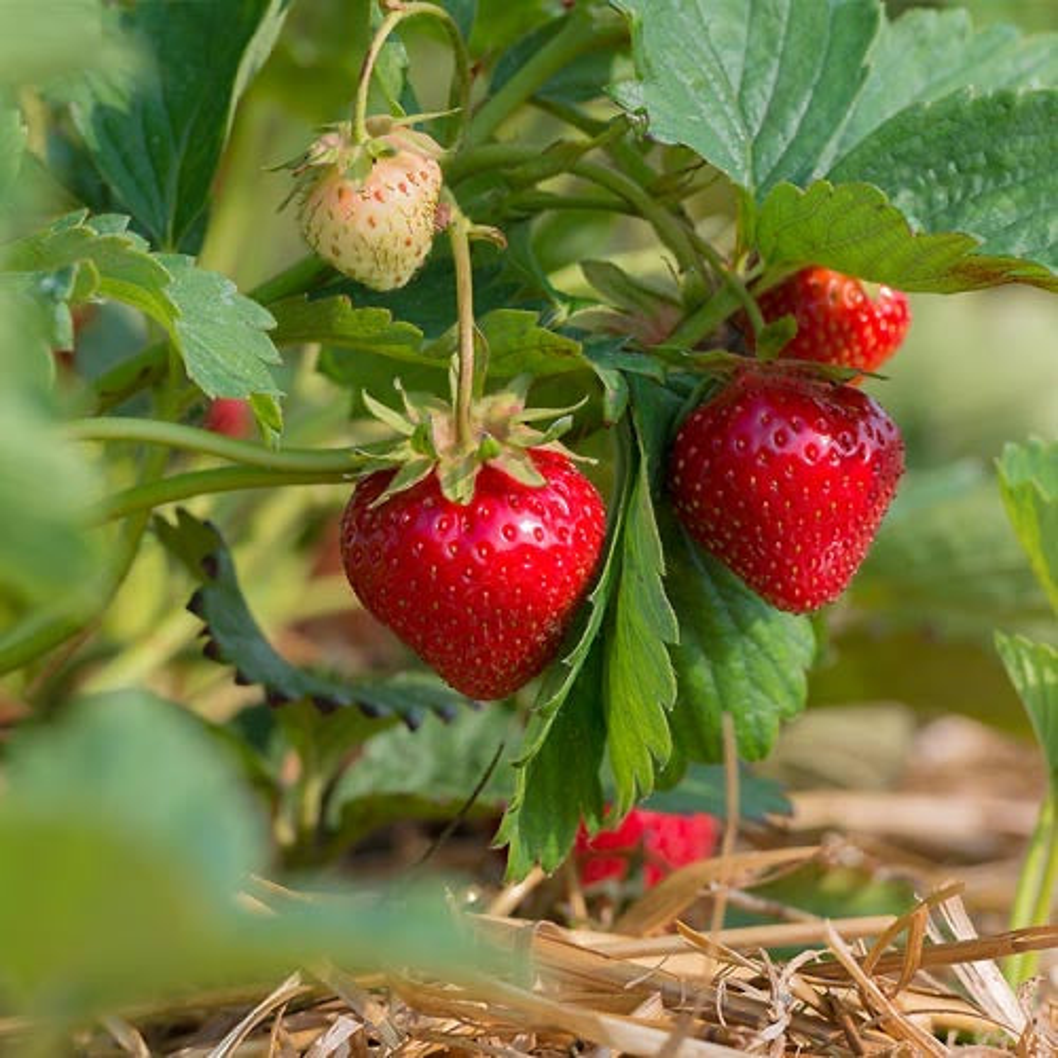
From the image, the width of the unripe white strawberry at <371, 204> is estimated at 1.9cm.
The true width of the red ripe strawberry at <477, 568> is 3.4cm.
The length of the green leaf at <566, 726> is about 6.4cm.
The camera sees the unripe white strawberry at <371, 204> at a depth of 34.8cm.
